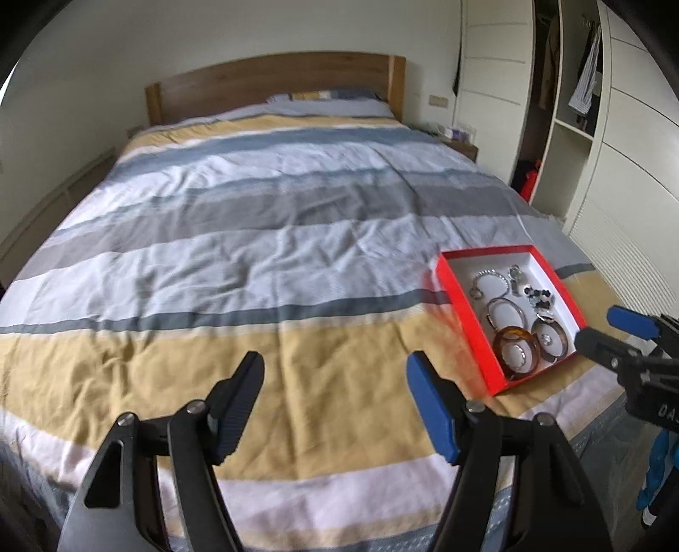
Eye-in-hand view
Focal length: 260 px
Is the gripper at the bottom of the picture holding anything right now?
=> No, the gripper's fingers are open with nothing between them.
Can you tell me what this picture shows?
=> It shows a bedroom with a large bed under striped bedding, a red-edged box of jewellery on top, a white wardrobe to the right, and black gripper fingers in the foreground.
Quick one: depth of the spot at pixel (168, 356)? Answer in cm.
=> 25.7
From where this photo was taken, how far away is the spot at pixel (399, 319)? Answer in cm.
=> 31.2
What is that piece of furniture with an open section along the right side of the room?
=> It is a white wardrobe with some clothes hanging inside.
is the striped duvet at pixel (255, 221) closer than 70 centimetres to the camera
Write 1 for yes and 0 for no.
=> 1
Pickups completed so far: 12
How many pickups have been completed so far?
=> 12 pickups
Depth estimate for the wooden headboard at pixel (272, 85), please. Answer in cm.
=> 132.1
